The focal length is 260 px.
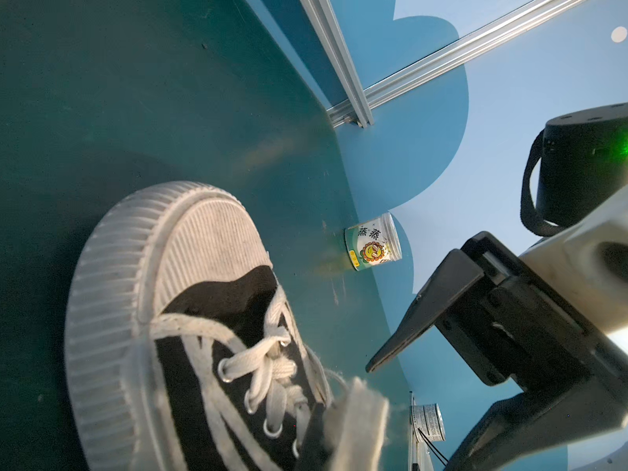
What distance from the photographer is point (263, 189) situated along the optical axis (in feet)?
0.797

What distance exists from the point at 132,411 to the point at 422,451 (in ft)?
2.154

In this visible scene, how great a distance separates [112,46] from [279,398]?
179 mm

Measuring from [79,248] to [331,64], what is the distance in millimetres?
503

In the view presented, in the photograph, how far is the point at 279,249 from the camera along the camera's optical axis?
23.7 centimetres

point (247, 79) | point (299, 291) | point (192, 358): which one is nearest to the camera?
point (192, 358)

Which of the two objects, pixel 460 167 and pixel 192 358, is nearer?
pixel 192 358

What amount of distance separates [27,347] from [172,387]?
0.149ft

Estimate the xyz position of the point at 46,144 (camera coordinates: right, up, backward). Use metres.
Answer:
(-0.098, 0.031, -0.105)

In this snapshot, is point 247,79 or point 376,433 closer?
point 376,433

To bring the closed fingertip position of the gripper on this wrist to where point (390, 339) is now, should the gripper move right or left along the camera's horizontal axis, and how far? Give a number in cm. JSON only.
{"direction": "right", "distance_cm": 3.7}

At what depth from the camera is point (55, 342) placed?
0.291 feet

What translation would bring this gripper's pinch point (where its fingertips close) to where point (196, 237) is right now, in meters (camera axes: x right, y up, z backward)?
(-0.050, 0.056, -0.015)

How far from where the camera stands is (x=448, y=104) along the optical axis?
0.609 m

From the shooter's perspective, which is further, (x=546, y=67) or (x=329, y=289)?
(x=546, y=67)

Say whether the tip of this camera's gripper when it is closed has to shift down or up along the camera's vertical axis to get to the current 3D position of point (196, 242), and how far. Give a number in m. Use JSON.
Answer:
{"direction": "up", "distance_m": 0.055}

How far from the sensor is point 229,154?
208 millimetres

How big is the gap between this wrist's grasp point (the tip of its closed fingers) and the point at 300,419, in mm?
31

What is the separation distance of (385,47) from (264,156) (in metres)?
0.461

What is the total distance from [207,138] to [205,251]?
11.2 centimetres

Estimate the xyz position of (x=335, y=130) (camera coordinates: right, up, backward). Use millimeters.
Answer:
(56, 239, -668)

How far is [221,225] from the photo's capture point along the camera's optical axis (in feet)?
0.391

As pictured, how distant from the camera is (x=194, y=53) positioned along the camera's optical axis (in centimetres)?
20.7

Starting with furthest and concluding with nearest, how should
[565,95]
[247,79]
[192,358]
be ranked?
[565,95], [247,79], [192,358]

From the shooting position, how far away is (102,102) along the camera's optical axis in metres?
0.130

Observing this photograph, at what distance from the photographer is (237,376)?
10.0cm

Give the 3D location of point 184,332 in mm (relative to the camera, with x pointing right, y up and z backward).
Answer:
(-43, -31, -89)
